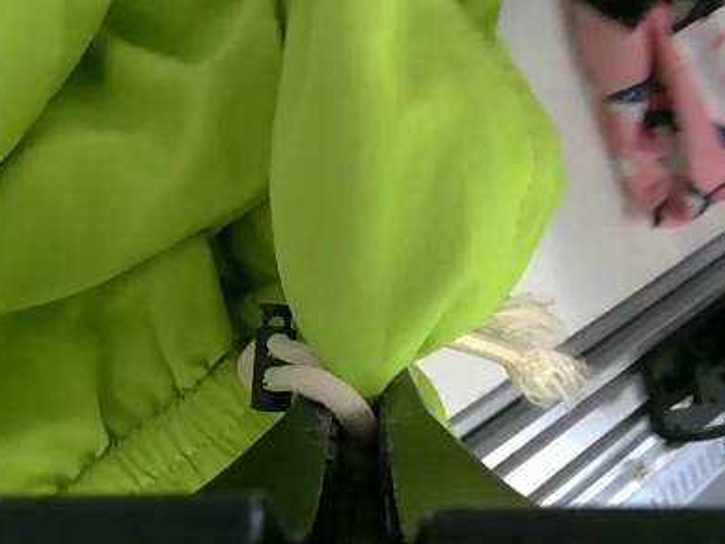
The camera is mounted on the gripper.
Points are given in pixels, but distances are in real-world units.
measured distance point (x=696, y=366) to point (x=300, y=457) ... 0.457 meters.
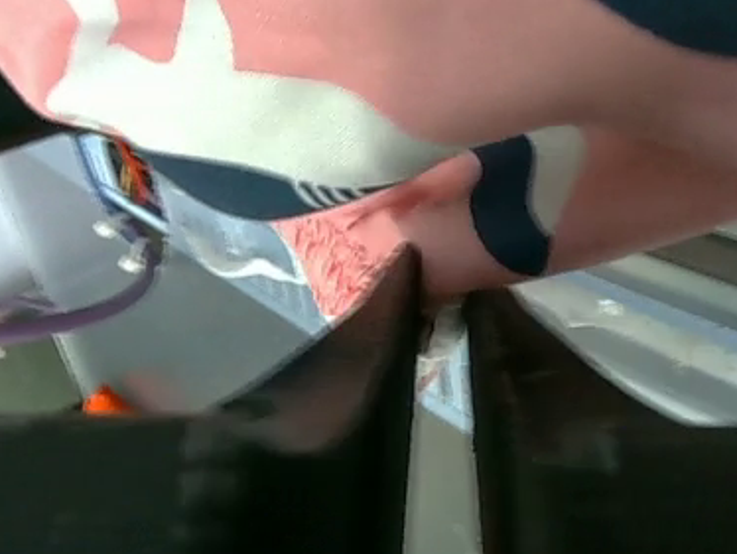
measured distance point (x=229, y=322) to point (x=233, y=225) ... 0.066 meters.
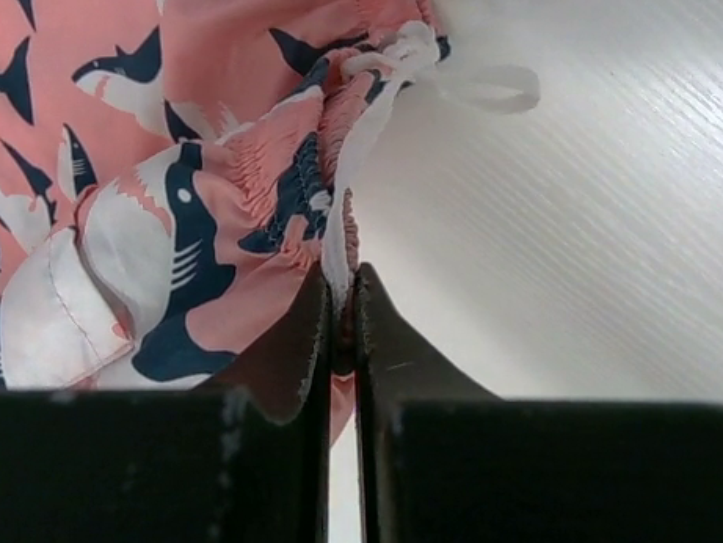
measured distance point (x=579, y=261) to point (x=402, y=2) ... 0.148 meters.
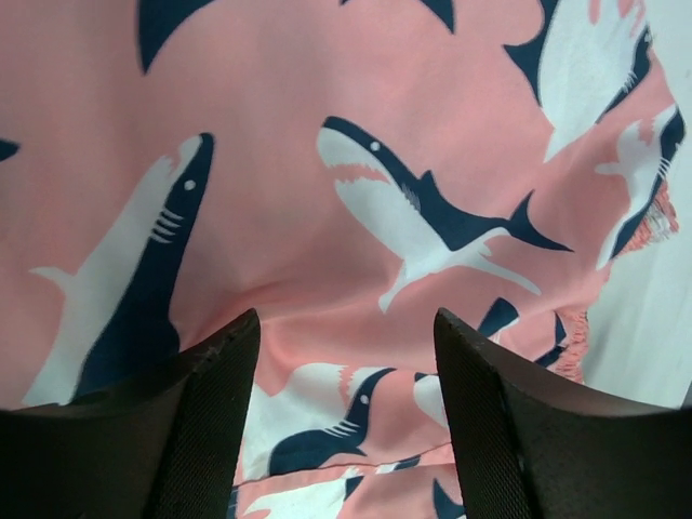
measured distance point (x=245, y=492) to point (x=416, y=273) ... 0.112 meters.
